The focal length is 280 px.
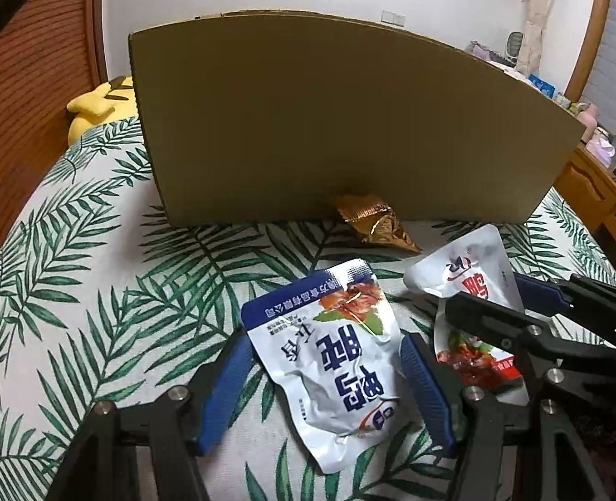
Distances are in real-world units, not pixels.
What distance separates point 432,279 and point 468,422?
0.09 meters

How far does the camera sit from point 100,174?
0.21 meters

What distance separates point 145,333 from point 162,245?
59mm

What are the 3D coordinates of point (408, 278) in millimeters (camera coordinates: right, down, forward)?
(53, 15, 140)

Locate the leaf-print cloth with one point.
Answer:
(80, 290)

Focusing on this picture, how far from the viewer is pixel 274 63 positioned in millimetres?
98

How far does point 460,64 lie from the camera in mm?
98

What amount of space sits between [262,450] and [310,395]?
0.03 metres

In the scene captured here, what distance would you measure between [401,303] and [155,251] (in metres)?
0.15

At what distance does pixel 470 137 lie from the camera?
0.14m

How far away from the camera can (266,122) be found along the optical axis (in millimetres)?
122

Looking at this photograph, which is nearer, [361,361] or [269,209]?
[361,361]

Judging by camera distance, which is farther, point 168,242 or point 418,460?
point 168,242

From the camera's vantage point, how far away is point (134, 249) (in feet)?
0.51

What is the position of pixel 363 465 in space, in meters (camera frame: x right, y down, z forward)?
(0.022, 0.091, 0.091)

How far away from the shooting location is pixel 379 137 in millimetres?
134

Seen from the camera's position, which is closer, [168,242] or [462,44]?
[168,242]

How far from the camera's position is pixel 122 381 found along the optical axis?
103mm
